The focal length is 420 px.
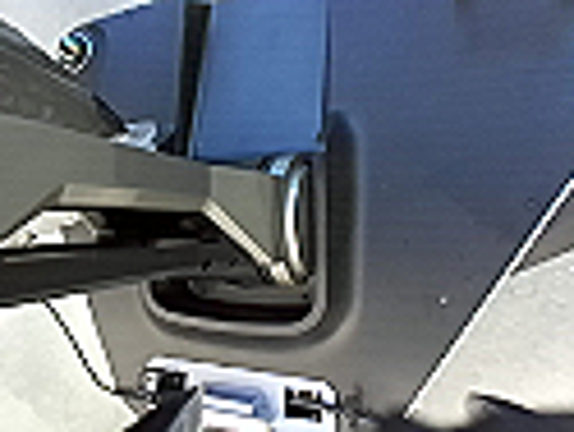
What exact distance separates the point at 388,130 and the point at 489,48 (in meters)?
0.11

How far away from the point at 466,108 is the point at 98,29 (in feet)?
1.59

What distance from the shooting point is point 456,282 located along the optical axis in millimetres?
353

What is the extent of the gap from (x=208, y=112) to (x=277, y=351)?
28.7 cm

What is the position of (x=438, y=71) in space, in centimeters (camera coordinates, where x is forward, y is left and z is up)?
(38.3, -13.9, 13.4)

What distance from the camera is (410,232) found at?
369 millimetres

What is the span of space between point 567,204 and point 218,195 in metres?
0.29

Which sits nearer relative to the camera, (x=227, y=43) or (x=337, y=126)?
(x=337, y=126)

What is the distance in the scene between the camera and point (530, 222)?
33.9 centimetres

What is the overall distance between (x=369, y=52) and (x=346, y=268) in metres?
0.21

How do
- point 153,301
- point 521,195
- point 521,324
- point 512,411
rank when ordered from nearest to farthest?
point 512,411, point 521,195, point 153,301, point 521,324

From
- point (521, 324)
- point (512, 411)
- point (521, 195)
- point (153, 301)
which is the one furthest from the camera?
point (521, 324)

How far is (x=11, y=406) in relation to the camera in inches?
39.42

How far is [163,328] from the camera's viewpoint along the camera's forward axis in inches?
18.74

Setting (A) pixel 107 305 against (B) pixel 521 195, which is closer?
(B) pixel 521 195

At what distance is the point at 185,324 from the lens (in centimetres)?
45.2

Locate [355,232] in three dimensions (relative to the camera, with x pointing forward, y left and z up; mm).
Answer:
(381, -63, -15)

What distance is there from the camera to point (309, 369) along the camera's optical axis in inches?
15.35

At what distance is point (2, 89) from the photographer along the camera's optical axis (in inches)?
9.36

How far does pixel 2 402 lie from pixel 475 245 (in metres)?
1.18

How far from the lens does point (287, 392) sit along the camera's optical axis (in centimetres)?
39.8

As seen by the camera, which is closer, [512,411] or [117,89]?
[512,411]

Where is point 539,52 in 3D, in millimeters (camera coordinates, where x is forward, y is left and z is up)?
(357, -216, 140)
